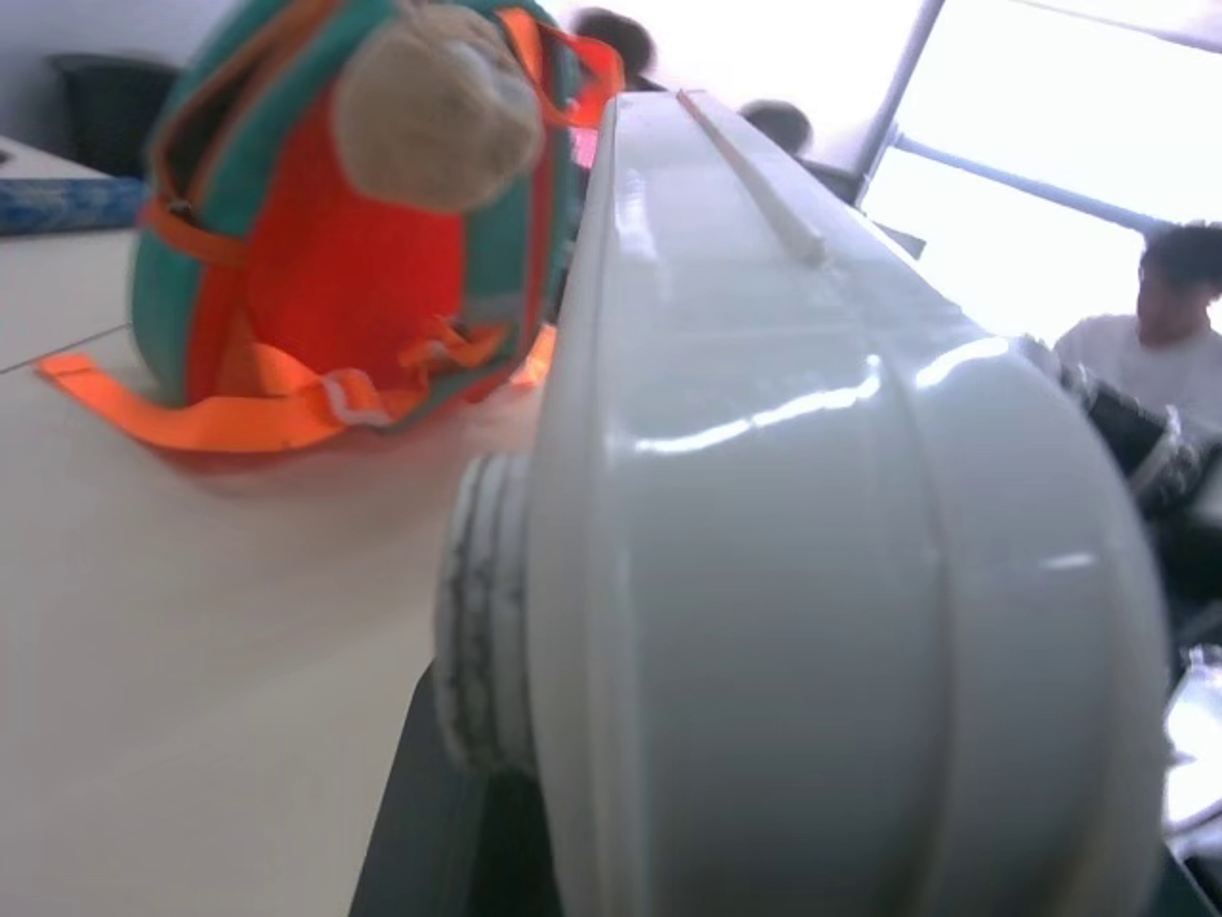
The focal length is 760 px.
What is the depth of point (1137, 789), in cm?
5.0
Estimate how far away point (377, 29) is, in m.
0.285
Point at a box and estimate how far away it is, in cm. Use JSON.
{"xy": [802, 575], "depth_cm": 5.1}
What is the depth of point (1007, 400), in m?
0.058
